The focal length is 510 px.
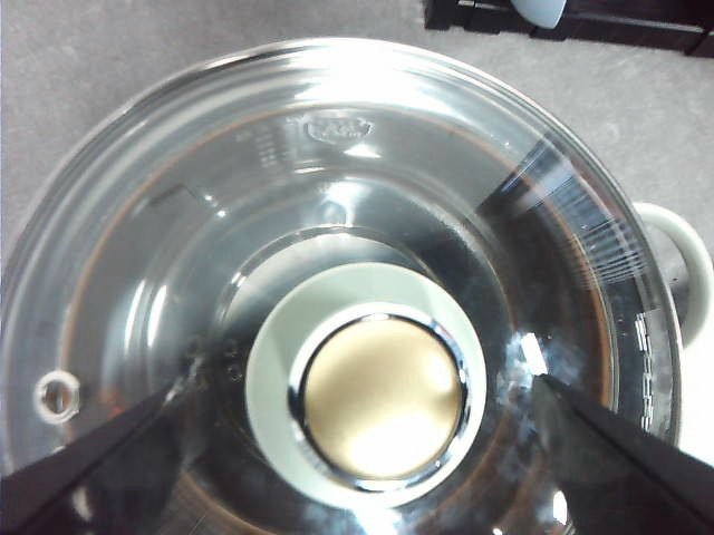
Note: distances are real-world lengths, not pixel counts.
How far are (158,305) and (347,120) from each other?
0.385ft

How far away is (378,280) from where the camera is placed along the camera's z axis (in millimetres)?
146

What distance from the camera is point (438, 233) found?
27.3 centimetres

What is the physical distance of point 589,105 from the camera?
1.164ft

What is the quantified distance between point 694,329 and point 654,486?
16.6 centimetres

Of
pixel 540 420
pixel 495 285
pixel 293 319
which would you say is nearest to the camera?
pixel 540 420

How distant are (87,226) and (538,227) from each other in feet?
0.584

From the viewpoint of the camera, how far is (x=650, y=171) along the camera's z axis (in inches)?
13.97

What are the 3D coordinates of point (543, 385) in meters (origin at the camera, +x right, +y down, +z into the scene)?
(0.040, 0.027, 0.117)

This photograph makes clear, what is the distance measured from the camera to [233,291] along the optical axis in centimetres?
26.9

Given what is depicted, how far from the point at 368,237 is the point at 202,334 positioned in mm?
101

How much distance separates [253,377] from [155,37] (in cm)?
27.0

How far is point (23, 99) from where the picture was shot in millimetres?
312

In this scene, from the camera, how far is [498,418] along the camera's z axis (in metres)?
0.269

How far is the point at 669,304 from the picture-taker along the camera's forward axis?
0.194 m

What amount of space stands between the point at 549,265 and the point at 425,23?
0.206 meters

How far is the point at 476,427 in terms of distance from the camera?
5.95 inches

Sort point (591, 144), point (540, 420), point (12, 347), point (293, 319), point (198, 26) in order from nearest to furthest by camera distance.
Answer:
point (540, 420), point (293, 319), point (12, 347), point (198, 26), point (591, 144)

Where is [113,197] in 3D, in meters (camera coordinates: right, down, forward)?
(-0.091, -0.024, 0.180)

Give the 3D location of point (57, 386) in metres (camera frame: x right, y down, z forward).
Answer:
(-0.108, 0.041, 0.174)

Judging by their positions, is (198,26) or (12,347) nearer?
(12,347)

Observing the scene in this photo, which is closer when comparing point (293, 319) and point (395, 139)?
point (293, 319)

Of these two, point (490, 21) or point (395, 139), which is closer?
point (395, 139)
